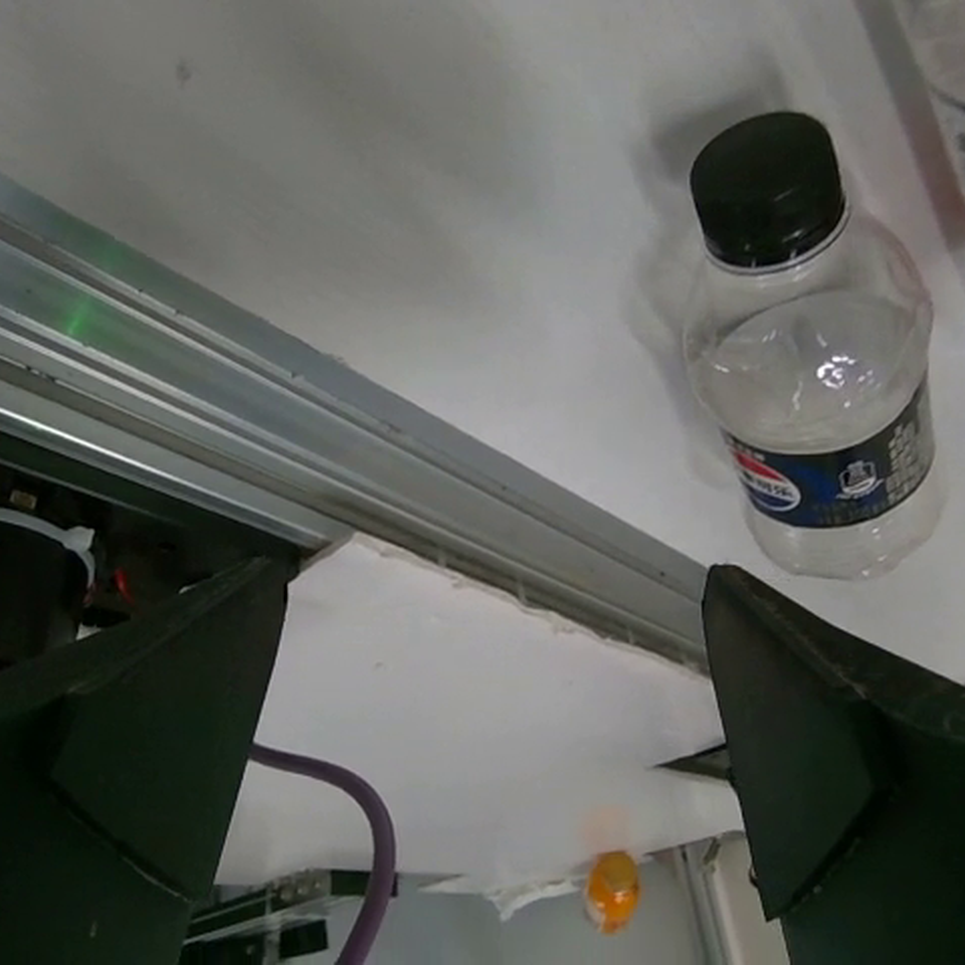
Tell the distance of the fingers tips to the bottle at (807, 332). Something like 9.3 centimetres.
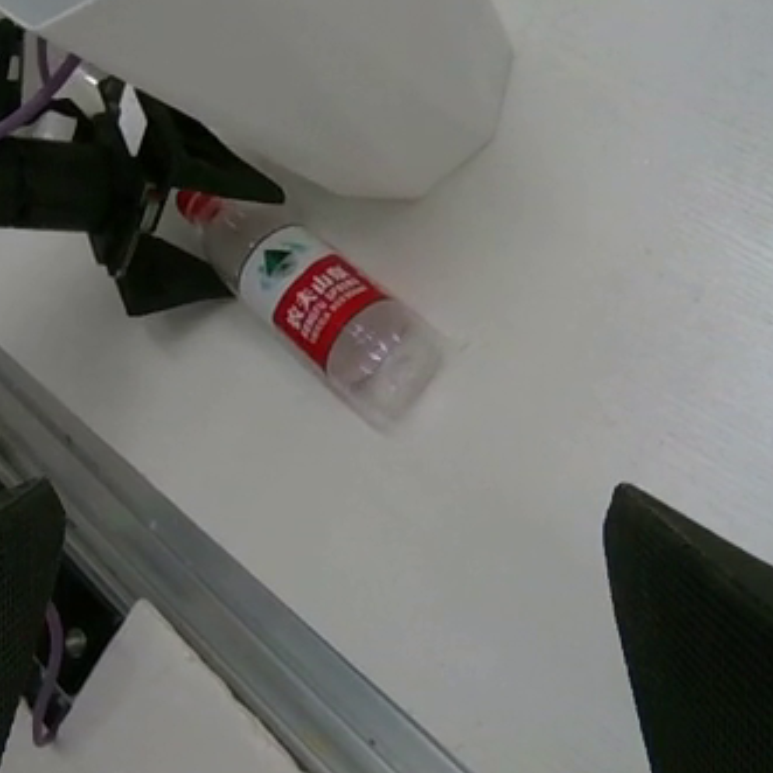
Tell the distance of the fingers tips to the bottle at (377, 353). Something like 41.0 centimetres.
